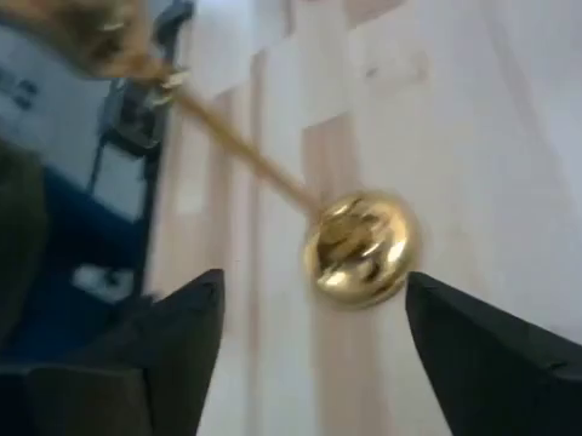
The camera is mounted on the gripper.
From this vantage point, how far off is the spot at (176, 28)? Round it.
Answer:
43 cm
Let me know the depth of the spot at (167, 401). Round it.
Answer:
7 cm
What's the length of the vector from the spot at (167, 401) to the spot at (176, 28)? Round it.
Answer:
45 cm
